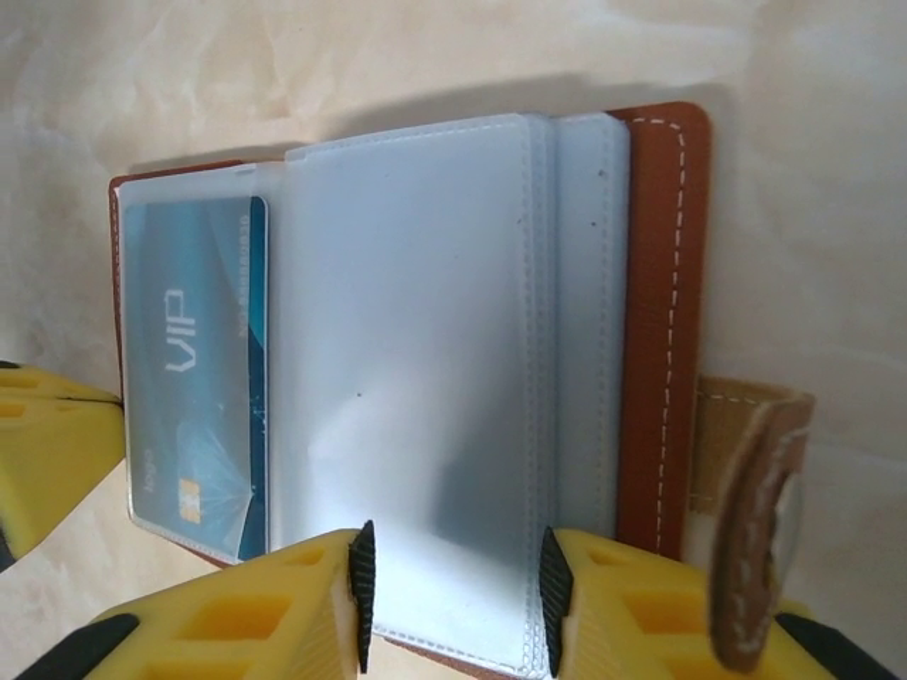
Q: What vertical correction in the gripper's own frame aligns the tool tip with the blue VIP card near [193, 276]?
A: 2.8 centimeters up.
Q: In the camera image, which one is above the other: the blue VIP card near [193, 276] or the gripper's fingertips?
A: The blue VIP card near [193, 276].
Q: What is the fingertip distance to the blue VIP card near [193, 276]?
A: 9.3 centimeters.
